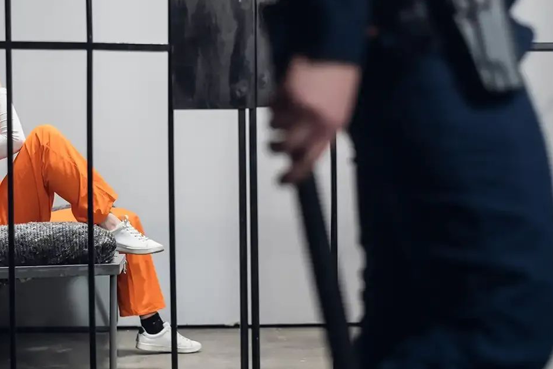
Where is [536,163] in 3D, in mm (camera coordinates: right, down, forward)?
(238, -19, 755)

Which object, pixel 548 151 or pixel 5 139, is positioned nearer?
pixel 548 151

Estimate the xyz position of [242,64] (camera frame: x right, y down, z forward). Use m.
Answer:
(-0.08, -0.29, 1.91)

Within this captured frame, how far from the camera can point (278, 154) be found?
0.74 m

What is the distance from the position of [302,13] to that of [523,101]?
0.23 meters

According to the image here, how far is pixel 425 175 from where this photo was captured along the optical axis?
0.74 meters

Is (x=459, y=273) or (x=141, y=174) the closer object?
(x=459, y=273)

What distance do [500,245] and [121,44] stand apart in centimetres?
144

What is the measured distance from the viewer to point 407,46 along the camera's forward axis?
75cm

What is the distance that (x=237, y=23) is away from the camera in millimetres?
1911

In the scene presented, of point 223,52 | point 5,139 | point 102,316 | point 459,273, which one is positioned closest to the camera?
point 459,273

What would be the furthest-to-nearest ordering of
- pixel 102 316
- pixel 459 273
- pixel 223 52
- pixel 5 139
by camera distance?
pixel 102 316 > pixel 5 139 > pixel 223 52 > pixel 459 273

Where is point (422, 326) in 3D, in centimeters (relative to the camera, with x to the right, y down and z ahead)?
(14, 13, 75)

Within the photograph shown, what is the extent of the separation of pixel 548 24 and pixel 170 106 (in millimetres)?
1268

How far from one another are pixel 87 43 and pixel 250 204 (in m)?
0.56

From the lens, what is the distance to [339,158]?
13.4ft

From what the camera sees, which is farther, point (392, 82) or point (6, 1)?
point (6, 1)

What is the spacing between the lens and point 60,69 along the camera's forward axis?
11.8 feet

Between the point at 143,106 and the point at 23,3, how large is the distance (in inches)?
28.4

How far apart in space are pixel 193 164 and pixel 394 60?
3.00 meters

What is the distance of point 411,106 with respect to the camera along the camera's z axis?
2.43ft

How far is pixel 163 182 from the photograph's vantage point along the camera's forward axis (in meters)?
3.70

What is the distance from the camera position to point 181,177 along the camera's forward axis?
3718mm
